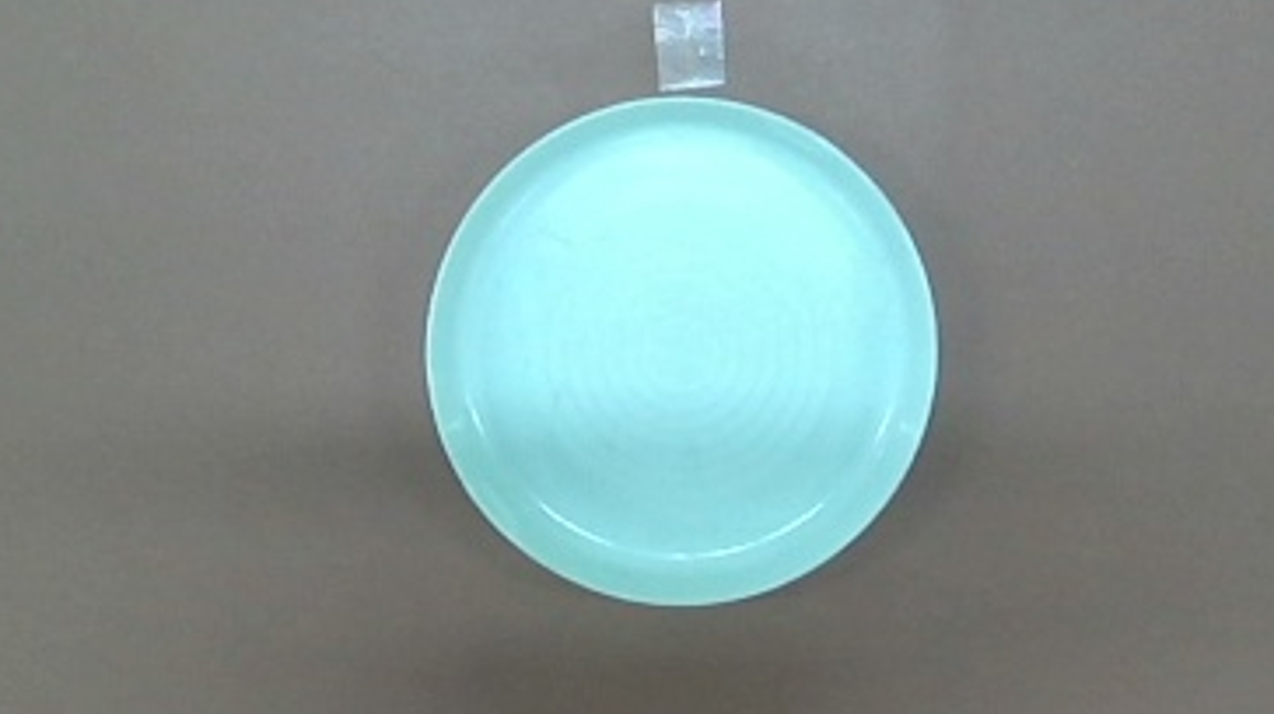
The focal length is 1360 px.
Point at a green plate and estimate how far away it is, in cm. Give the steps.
Pixel: (684, 316)
Endpoints: (428, 351), (936, 351)
Size in the image = 936 − 428 = 508 px
Physical size ≈ 18.4 cm
Distance = focal length × physical size / size in the image = 1360 × 18.4 / 508 = 49.3 cm
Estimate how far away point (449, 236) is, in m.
0.499
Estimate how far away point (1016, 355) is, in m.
0.504
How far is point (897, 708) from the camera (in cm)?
53.2
